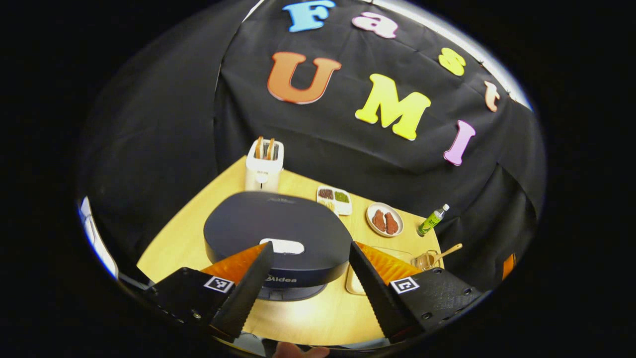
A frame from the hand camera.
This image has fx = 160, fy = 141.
what is distance of the surface at (x=191, y=235) to the camera Answer: 32.6 cm
Of the surface at (x=296, y=281) and the surface at (x=346, y=222), which has the smaller depth? Answer: the surface at (x=296, y=281)
Guess how far the chopstick holder at (x=423, y=259) is from the lens. Answer: 38.1 cm
Which has the larger depth value, the surface at (x=390, y=262) or the surface at (x=399, y=169)? Answer: the surface at (x=399, y=169)
What depth does the camera see the surface at (x=426, y=264) at? Answer: 35.6 cm
